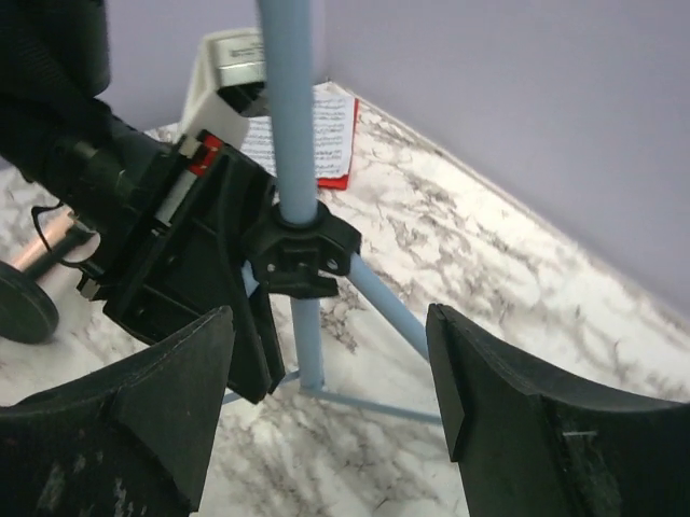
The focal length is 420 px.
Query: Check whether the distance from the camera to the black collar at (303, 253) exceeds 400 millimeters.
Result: No
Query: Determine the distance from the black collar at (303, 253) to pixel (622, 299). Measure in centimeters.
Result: It comes to 44.5 centimeters.
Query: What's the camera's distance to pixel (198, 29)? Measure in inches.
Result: The depth is 28.0 inches.
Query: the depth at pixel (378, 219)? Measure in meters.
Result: Close to 0.575 meters.
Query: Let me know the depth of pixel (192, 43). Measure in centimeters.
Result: The camera is 71.9 centimeters from pixel (192, 43).
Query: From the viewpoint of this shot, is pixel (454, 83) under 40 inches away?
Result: Yes
